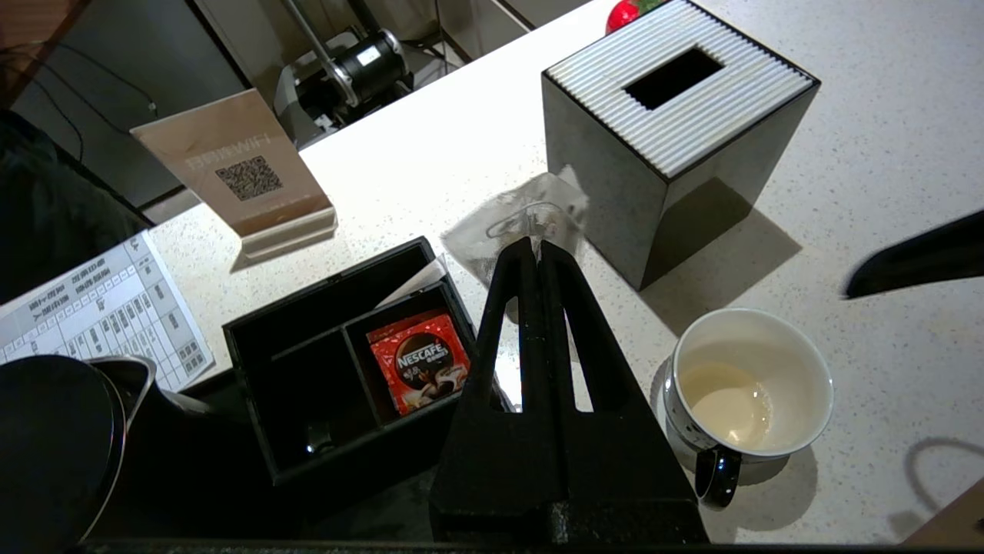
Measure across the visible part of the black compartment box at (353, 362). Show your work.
True span ≈ 16.3 cm
Edge pixels: (318, 282), (405, 477)
Span in pixels = √((405 − 318)² + (477 − 282)²) = 214 px
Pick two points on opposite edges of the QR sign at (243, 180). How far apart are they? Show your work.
True span ≈ 4.2 cm
Edge pixels: (227, 186), (272, 171)
Span in pixels = √((272 − 227)² + (186 − 171)²) = 47 px
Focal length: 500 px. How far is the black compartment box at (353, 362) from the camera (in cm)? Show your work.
Distance from the camera = focal length × true span / span in pixels = 500 × 16.3 / 214 = 38.1 cm
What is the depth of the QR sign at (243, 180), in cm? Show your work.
Distance from the camera = focal length × true span / span in pixels = 500 × 4.2 / 47 = 44.7 cm
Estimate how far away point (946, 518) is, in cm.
33.1
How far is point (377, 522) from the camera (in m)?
0.372
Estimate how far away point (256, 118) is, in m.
0.405
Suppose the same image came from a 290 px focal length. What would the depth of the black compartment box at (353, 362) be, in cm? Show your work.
Distance from the camera = focal length × true span / span in pixels = 290 × 16.3 / 214 = 22.1 cm
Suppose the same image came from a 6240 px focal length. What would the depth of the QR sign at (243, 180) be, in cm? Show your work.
Distance from the camera = focal length × true span / span in pixels = 6240 × 4.2 / 47 = 557.6 cm
